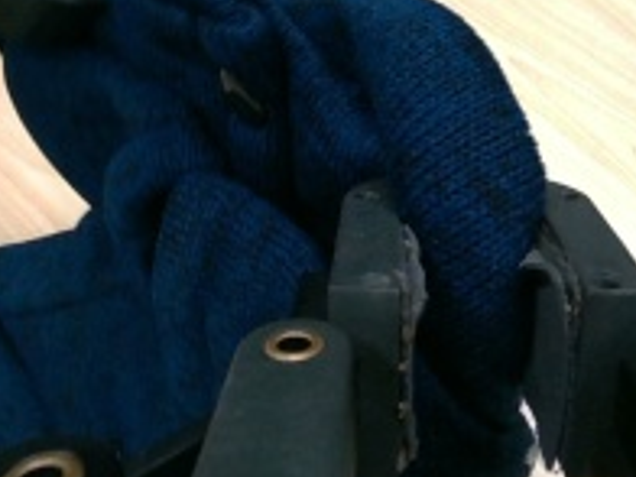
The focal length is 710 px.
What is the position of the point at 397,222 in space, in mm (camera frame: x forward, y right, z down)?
(90, 10, -2)

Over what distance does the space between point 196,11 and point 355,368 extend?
8.2 cm

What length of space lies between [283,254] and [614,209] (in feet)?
0.72

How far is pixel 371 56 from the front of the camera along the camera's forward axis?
0.09m

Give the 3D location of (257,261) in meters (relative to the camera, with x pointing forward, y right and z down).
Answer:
(0.112, -0.009, 0.003)

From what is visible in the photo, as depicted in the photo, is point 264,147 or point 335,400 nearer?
point 335,400

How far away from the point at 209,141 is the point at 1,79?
0.24 meters

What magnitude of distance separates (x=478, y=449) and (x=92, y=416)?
181 millimetres

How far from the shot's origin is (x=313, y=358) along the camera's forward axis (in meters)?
0.07

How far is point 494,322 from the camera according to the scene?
0.09 meters

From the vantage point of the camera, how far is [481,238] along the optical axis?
88 mm

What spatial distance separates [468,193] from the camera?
0.291ft

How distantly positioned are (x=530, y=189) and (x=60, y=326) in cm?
20.9

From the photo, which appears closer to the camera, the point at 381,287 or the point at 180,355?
the point at 381,287

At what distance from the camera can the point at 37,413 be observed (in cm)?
24.9

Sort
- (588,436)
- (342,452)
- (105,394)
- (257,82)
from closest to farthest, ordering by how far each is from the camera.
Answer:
(342,452) → (588,436) → (257,82) → (105,394)

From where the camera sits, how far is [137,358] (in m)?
0.25

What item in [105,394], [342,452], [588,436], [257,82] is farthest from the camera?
[105,394]

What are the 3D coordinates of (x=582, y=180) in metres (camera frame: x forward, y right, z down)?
(0.292, 0.114, -0.025)

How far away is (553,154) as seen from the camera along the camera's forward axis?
299 mm

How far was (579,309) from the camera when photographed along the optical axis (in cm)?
7.4

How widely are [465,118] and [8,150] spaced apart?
0.901ft

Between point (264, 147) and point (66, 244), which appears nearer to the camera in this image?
point (264, 147)
